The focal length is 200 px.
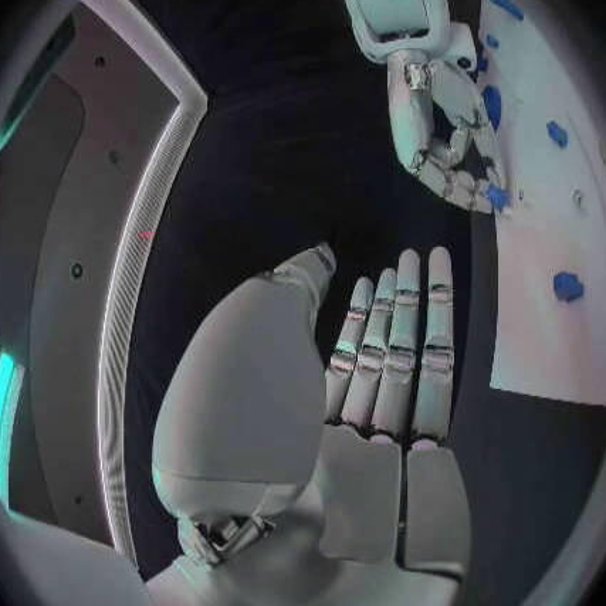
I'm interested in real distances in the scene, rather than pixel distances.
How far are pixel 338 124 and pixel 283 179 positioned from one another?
0.214 m

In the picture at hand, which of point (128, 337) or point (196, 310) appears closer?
point (196, 310)

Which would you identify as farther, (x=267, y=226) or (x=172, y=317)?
(x=172, y=317)

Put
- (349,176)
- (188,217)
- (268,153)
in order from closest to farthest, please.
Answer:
1. (349,176)
2. (268,153)
3. (188,217)

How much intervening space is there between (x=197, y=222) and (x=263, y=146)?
1.202 ft

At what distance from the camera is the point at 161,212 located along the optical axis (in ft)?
3.296

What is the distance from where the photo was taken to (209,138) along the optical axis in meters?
0.880

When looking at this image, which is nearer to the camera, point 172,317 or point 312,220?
point 312,220

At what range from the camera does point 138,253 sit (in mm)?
944

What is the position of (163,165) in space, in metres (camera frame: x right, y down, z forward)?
(-0.915, -0.742, 0.965)

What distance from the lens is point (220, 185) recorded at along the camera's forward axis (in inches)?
27.26

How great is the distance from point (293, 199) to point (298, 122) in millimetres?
270

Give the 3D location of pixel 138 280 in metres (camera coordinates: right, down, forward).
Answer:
(-1.044, -0.125, 0.961)

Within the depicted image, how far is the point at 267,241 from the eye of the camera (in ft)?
1.690

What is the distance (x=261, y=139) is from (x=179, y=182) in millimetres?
678

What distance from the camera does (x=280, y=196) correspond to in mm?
522

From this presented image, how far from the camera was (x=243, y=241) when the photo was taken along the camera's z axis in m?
0.564

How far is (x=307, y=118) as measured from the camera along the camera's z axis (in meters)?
0.539

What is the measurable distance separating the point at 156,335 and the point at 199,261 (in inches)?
16.18

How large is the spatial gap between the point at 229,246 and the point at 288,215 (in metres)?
0.227

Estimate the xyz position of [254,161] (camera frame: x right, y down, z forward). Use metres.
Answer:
(-0.171, -0.410, 0.615)

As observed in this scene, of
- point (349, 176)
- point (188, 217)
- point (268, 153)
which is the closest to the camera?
point (349, 176)

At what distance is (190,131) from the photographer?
1.039 metres
